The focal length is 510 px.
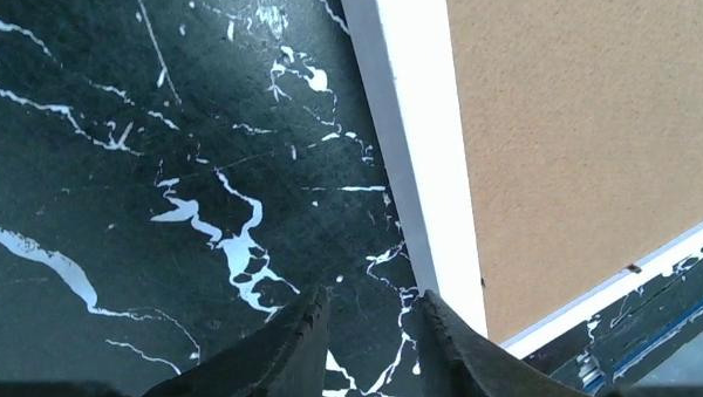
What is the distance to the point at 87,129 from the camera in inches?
5.22

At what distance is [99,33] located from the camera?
123mm

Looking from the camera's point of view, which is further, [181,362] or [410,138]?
[181,362]

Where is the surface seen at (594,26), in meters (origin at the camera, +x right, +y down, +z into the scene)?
(0.076, -0.054, 0.158)

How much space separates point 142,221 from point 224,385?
0.090m

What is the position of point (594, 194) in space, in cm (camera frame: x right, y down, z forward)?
(10.2, -0.1, 20.6)

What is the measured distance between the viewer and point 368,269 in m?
0.203

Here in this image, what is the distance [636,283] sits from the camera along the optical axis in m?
0.258

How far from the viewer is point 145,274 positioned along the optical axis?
162mm

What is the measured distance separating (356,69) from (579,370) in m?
0.312

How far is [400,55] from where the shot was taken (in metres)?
0.129

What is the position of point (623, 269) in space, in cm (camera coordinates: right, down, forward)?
(14.1, 3.7, 25.1)

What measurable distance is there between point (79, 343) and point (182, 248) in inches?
1.84

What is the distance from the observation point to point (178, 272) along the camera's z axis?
166 mm

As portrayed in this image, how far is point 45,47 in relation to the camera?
12.0cm

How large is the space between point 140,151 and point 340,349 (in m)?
0.126

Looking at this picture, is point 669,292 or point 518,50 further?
point 669,292

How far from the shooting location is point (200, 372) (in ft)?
0.271

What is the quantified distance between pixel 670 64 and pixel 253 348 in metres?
0.179

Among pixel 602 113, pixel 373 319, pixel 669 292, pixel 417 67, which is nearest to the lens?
pixel 417 67

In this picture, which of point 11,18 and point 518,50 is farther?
point 518,50

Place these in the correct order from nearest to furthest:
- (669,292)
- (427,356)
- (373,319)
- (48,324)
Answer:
1. (427,356)
2. (48,324)
3. (373,319)
4. (669,292)

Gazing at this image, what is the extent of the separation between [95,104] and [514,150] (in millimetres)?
127
